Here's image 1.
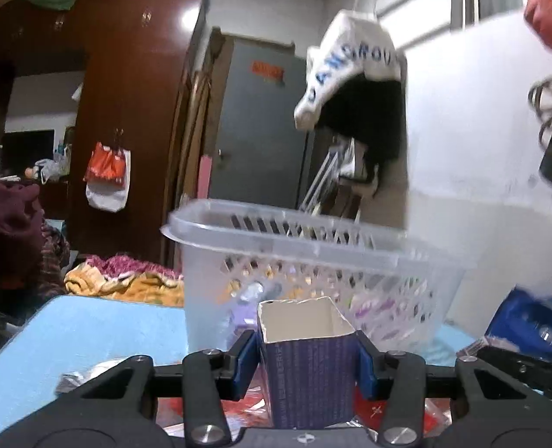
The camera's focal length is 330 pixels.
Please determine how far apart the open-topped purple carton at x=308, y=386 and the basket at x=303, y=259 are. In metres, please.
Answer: 0.12 m.
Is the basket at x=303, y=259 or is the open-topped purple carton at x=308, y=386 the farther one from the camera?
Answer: The basket.
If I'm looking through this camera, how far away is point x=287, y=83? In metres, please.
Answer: 2.63 m.
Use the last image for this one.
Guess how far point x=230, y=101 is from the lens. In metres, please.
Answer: 2.55 m.
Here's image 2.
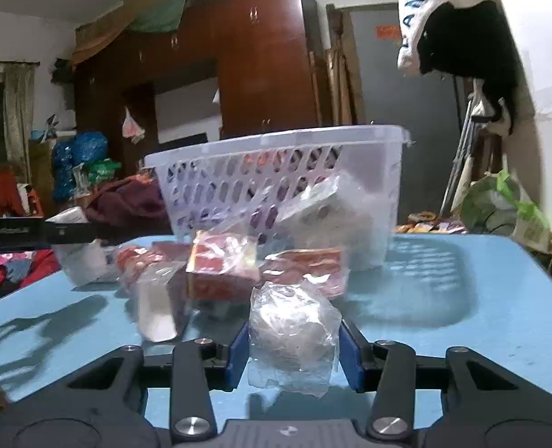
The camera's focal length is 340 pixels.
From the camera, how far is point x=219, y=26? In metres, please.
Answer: 2.46 m.
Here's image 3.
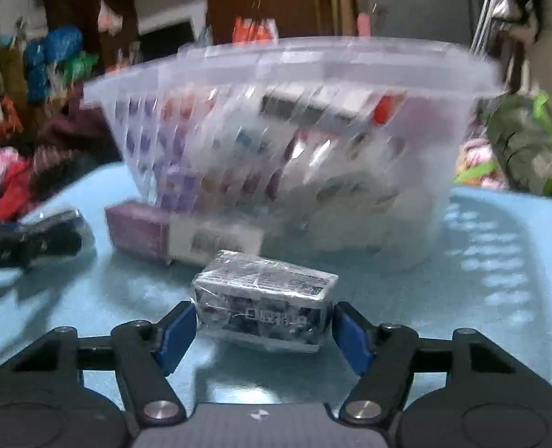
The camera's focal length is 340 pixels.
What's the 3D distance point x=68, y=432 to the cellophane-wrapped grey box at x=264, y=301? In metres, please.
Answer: 0.09 m.
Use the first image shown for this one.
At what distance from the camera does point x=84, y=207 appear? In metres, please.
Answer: 2.13 m.
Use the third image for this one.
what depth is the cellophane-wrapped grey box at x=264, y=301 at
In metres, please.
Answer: 0.12 m.
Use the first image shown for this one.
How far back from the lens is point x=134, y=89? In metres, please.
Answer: 2.08 m.
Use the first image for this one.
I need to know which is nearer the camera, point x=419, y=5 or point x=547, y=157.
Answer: Point x=547, y=157.
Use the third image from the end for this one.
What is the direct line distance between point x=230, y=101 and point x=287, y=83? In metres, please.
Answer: 0.52 m.
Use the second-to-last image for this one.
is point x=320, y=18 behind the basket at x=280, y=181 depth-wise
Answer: Yes.
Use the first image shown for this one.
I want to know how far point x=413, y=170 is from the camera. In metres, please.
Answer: 1.23 m.
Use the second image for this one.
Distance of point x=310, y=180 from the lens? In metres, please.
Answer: 0.29 m.
